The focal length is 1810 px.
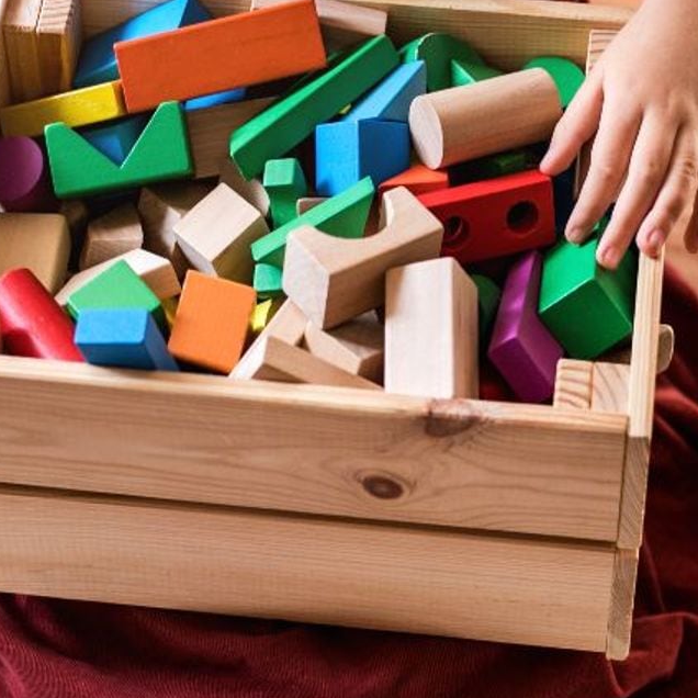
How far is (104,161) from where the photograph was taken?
90cm

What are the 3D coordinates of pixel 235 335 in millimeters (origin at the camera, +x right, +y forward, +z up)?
(-52, 829, 6)

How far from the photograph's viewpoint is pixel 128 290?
843 millimetres

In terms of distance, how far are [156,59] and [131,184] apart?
6 centimetres

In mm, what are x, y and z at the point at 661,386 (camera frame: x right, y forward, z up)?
(205, 1196, -25)

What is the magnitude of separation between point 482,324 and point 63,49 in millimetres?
261

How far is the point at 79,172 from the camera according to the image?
90cm

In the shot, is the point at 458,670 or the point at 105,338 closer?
the point at 105,338

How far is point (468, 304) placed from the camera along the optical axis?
2.72 ft

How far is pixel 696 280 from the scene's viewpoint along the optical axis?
139 centimetres

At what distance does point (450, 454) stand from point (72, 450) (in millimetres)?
174

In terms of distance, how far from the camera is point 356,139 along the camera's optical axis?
878 millimetres

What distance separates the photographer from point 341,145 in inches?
34.8

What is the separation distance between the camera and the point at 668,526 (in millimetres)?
1155

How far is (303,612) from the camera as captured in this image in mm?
932

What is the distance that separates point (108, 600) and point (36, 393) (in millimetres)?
175

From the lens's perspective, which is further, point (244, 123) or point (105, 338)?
point (244, 123)

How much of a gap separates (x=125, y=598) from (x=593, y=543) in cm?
25

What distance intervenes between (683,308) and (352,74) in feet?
1.38

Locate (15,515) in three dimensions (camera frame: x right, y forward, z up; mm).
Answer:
(-162, 880, -81)

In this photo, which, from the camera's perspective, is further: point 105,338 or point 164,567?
point 164,567
